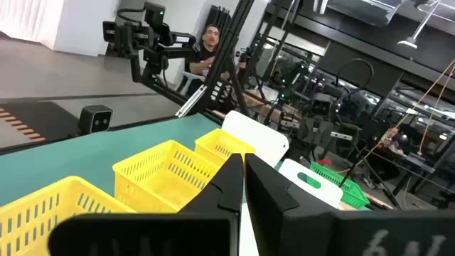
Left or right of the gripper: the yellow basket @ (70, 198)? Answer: left
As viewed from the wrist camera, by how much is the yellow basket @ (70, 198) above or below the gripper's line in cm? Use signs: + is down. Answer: 9.3
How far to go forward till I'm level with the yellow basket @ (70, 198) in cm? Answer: 9.5
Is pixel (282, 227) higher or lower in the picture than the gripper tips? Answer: lower
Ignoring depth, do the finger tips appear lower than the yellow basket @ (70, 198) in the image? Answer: no
